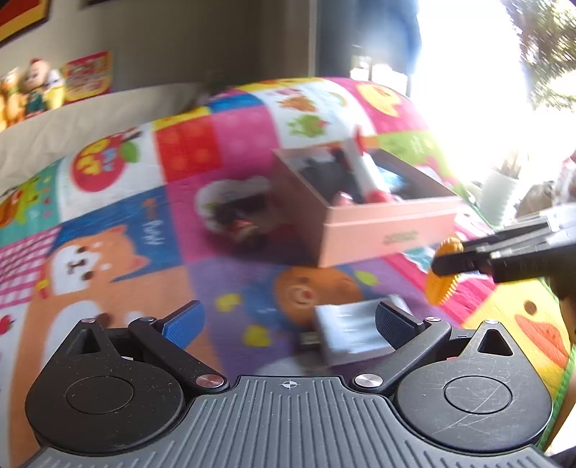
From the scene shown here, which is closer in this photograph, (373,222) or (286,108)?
(373,222)

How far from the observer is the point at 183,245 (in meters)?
0.298

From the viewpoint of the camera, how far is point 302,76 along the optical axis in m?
0.722

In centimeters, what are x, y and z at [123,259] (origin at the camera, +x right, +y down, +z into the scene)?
(-19.0, 2.5, 26.9)

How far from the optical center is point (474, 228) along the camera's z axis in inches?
14.95

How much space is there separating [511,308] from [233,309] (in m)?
0.300

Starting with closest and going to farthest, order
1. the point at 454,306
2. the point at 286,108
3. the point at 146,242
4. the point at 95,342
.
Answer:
the point at 95,342
the point at 454,306
the point at 146,242
the point at 286,108

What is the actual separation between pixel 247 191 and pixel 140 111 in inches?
29.39

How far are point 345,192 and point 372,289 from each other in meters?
0.133

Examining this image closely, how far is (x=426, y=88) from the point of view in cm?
205.8

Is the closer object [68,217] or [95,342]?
[95,342]

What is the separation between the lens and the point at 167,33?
846 millimetres

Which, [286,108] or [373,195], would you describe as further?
[286,108]

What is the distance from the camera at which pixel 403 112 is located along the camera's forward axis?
21.10 inches

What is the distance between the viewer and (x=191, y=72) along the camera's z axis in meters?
0.986

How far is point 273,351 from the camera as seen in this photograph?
0.618 feet

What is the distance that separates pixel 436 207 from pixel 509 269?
0.615ft

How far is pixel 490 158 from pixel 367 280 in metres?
1.898

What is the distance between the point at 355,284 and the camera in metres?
0.256

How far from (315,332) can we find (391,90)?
2.065 feet

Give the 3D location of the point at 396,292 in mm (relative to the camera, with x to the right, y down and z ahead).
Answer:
(107, 54, 247)

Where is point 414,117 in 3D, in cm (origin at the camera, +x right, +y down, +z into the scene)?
(30.3, -28.9, 54.6)

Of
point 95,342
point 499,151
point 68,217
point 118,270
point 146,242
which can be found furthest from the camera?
point 499,151
